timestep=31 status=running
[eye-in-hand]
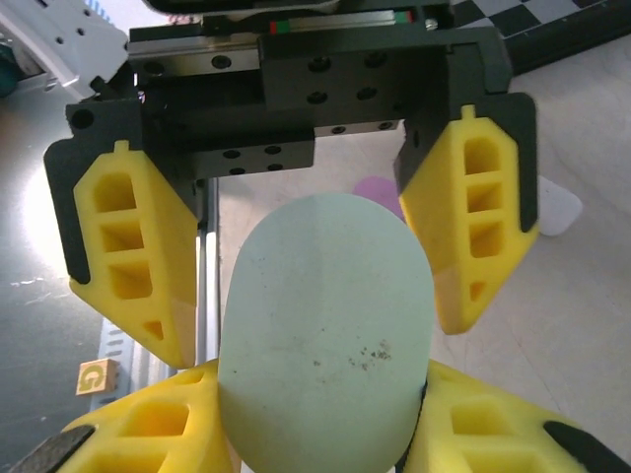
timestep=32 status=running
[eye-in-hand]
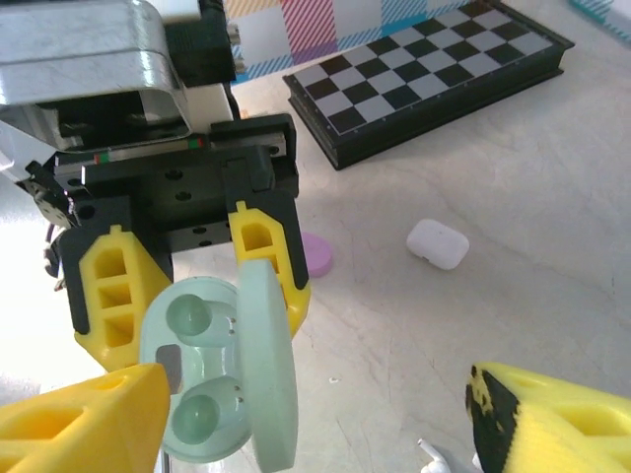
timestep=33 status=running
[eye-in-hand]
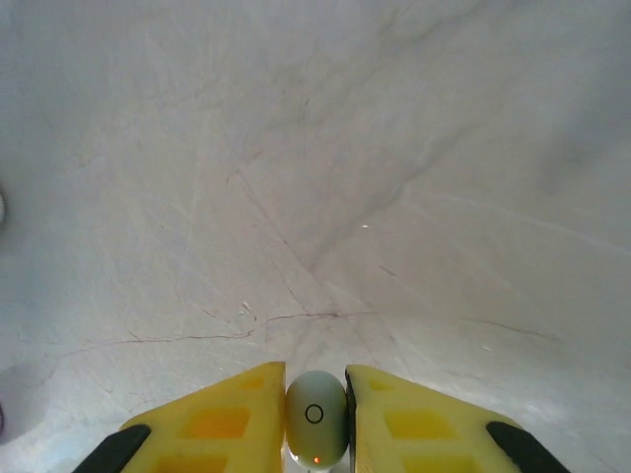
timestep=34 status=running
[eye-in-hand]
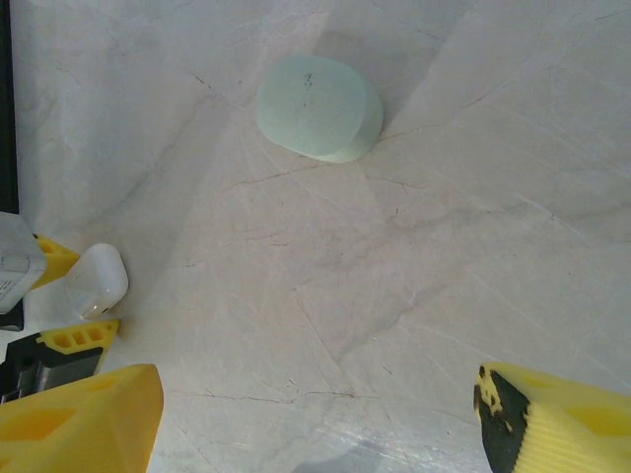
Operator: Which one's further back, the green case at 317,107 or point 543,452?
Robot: the green case at 317,107
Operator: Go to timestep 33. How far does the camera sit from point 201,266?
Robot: ~146 millimetres
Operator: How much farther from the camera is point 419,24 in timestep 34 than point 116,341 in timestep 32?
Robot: 25 millimetres
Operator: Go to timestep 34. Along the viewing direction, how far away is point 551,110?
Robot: ~138 millimetres
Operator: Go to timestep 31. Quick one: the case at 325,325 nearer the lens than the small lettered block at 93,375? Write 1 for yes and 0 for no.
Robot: 1
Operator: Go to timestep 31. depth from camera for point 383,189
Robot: ~369 millimetres
